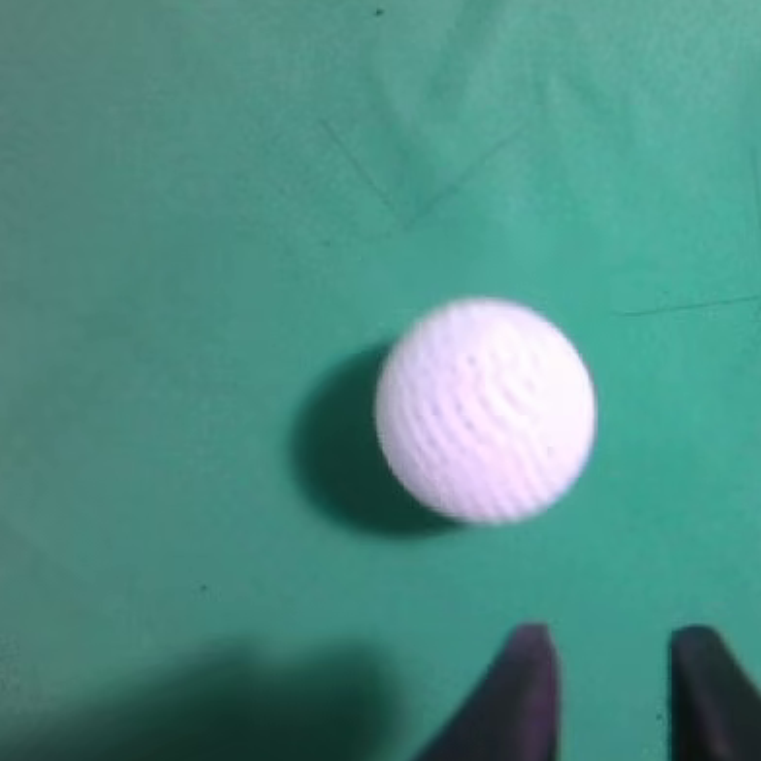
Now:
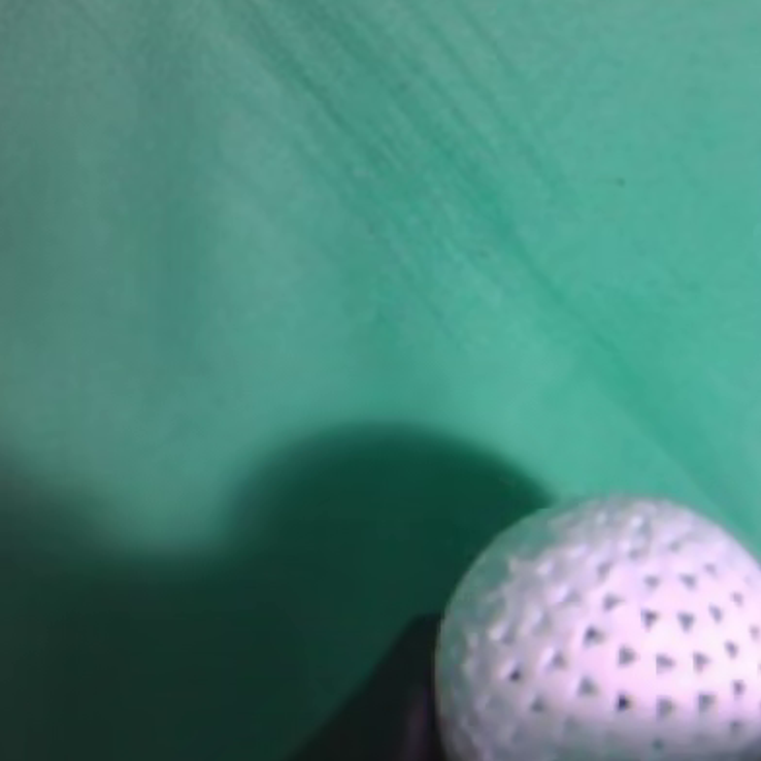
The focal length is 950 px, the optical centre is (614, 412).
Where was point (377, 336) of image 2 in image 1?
out of view
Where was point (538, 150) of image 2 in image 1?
out of view
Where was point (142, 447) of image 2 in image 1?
out of view
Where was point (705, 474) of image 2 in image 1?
out of view
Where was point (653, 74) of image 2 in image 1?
out of view
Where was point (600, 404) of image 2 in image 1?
out of view
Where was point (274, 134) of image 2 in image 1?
out of view
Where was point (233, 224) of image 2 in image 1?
out of view
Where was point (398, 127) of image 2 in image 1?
out of view
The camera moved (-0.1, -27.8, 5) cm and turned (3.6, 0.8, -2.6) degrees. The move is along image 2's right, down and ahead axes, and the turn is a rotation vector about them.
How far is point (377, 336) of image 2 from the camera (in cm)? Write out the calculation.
Same point in image 1: out of view, so can't triangulate
Depth: about 15.7 cm
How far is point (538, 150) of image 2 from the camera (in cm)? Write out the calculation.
Same point in image 1: out of view, so can't triangulate
Depth: about 15.5 cm
